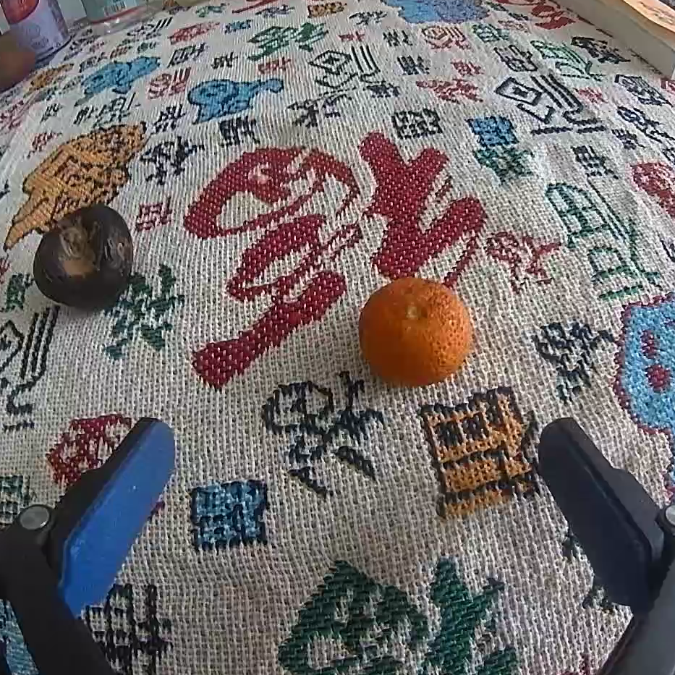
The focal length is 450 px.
If I stand where the camera is, which way do I move my hand to go from the book to the orange at (413, 324), right or left?
[A] left [B] right
A
Would a depth camera at this viewpoint give the book a lesser depth reading than the orange at (413, 324)?
[A] no [B] yes
A
Suppose the book is pushed on its right side, camera view. Does it slide toward the orange at (413, 324)?
[A] no [B] yes
B
If the gripper always grabs whichever remaining object is closest to the camera, would it grab the book later than the orange at (413, 324)?
[A] yes [B] no
A
If someone looks at this photo as it is, which side, right or left, should they search for the cloth at (663, 262)?
[A] left [B] right
B
